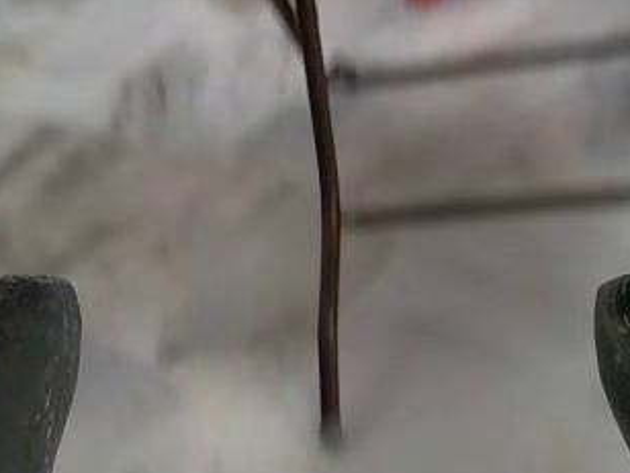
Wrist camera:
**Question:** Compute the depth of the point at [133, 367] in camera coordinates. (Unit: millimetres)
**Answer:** 1014 millimetres.

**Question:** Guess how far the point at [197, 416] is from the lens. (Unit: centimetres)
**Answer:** 95.2 centimetres.

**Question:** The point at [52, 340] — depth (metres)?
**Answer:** 0.089 metres.

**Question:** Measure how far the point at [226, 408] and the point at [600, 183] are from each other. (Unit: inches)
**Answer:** 20.3 inches.

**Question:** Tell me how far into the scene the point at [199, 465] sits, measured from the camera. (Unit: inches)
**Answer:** 36.0 inches.

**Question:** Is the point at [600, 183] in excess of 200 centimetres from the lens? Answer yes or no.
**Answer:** No.

